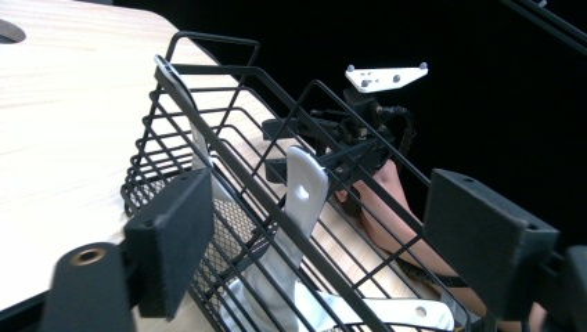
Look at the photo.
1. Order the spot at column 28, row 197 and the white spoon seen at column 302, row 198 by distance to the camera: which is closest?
white spoon seen at column 302, row 198
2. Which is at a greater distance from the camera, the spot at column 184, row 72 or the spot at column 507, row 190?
spot at column 507, row 190
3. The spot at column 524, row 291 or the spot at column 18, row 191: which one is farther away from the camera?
spot at column 18, row 191
